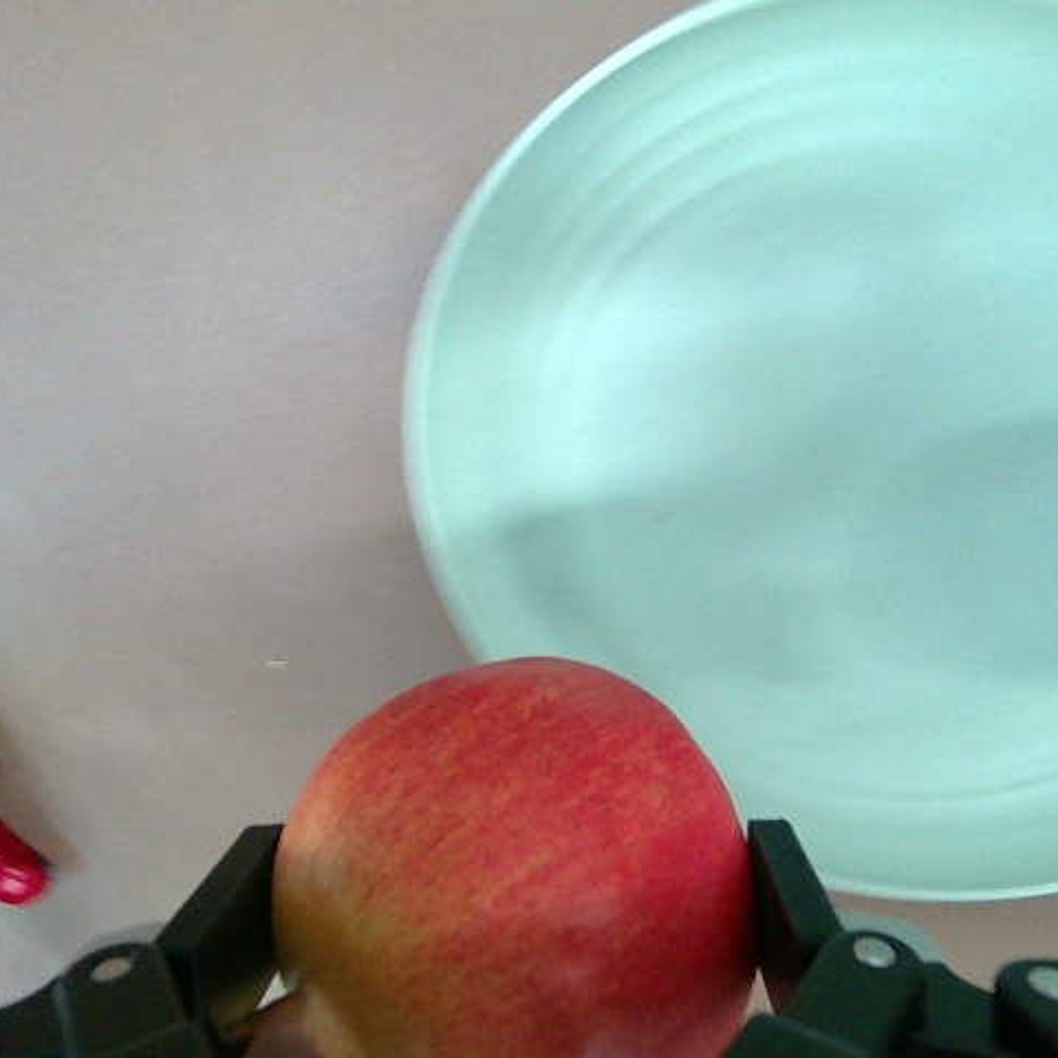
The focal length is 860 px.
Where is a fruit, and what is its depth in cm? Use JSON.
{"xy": [514, 876], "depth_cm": 11.1}
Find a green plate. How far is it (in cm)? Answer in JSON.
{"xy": [843, 395], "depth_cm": 20.6}
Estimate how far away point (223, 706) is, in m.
0.382
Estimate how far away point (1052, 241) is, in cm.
17.4
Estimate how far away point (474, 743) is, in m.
0.124
